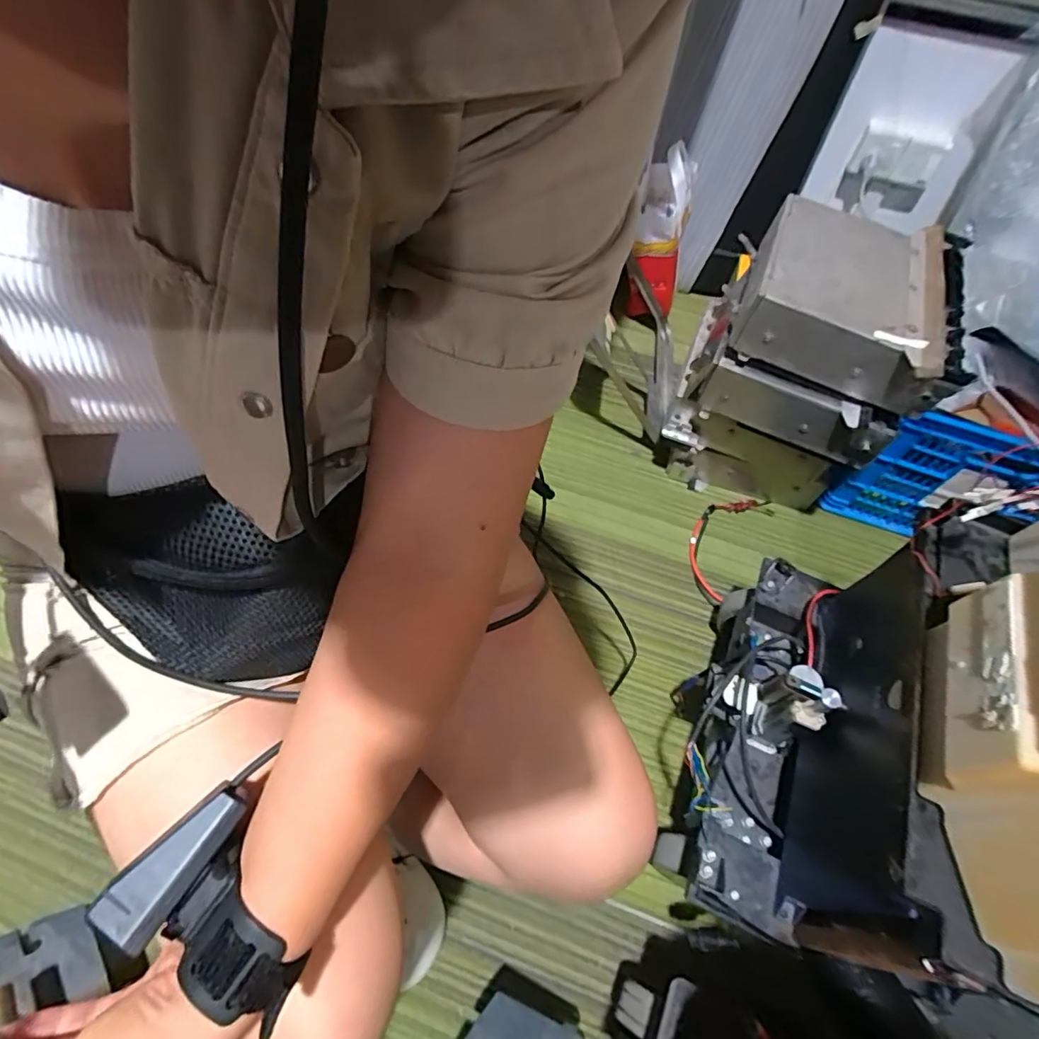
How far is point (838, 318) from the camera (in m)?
0.700
